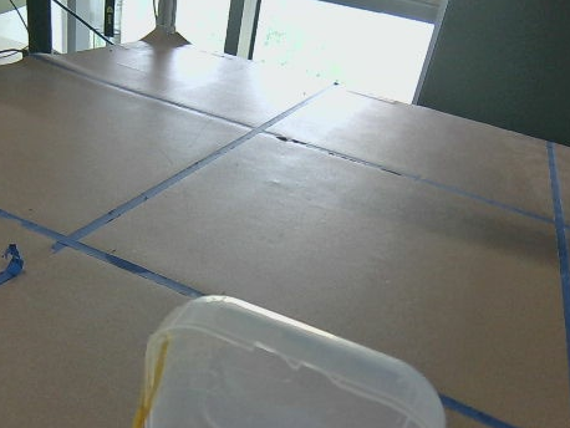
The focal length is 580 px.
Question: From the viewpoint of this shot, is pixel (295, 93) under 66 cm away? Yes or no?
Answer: no

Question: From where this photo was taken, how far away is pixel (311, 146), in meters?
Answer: 0.806 m

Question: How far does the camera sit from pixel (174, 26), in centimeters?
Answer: 124.5 cm

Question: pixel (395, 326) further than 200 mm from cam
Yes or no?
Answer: yes

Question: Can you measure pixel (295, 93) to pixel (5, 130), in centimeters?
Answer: 53.5 cm

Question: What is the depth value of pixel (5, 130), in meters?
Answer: 0.644 m

